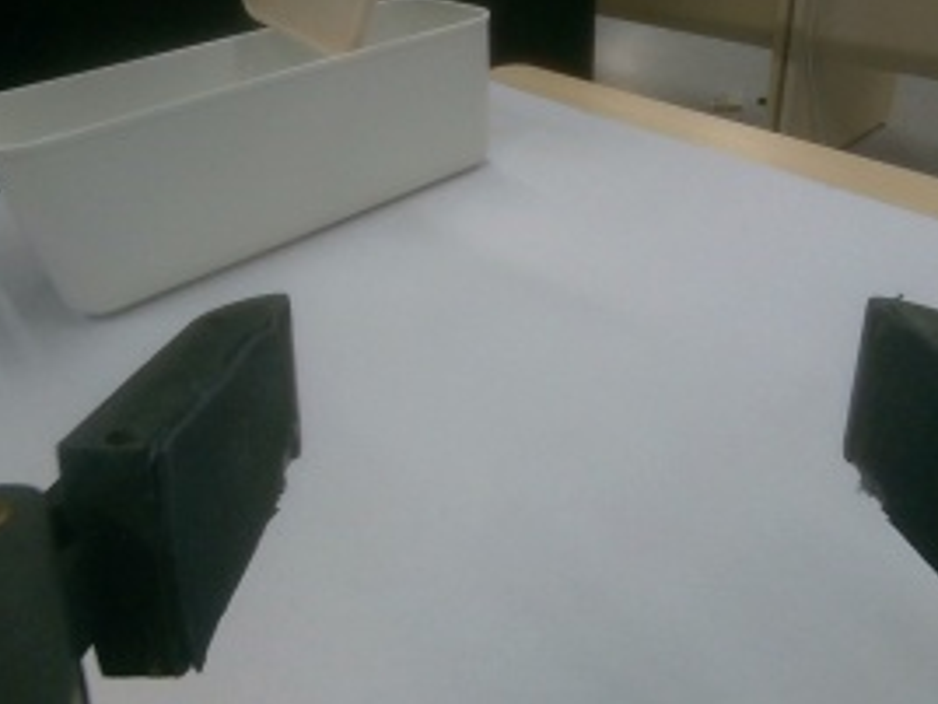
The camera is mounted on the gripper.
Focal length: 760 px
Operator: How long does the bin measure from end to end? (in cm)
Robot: 25.9 centimeters
